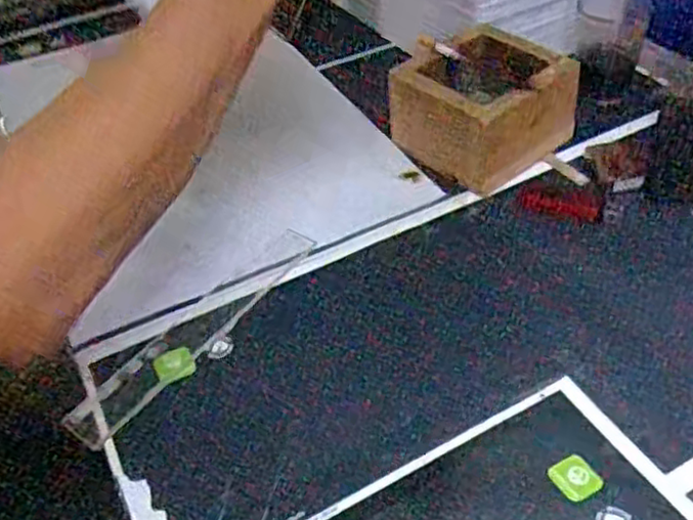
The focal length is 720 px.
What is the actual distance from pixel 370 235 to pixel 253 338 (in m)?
0.129

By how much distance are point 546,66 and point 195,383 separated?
0.393 metres

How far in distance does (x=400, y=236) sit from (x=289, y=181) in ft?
0.413

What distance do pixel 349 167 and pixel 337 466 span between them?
0.307 meters

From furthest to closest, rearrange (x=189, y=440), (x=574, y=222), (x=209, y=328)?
(x=574, y=222)
(x=209, y=328)
(x=189, y=440)

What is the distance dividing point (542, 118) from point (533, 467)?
0.317 m

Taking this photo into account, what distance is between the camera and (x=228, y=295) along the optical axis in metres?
0.550

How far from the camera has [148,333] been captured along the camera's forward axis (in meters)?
0.528

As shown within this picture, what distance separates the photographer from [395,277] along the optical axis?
0.550 metres

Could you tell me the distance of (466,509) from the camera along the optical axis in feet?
1.347

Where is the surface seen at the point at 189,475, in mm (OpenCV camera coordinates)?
(-96, 132, 446)

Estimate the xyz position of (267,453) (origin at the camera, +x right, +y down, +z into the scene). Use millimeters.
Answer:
(-49, 120, 450)

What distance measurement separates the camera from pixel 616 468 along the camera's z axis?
0.417 m

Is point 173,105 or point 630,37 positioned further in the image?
point 630,37

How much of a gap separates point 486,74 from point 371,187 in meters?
0.140

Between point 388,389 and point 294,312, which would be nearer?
point 388,389

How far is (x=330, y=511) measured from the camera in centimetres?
41.7

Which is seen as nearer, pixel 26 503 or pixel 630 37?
pixel 26 503

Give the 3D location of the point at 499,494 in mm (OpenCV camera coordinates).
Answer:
(89, 136, 416)

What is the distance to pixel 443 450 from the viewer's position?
44.2 cm

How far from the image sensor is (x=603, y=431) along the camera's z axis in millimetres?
434

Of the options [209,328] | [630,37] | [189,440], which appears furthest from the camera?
[630,37]

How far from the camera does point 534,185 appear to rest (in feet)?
2.014
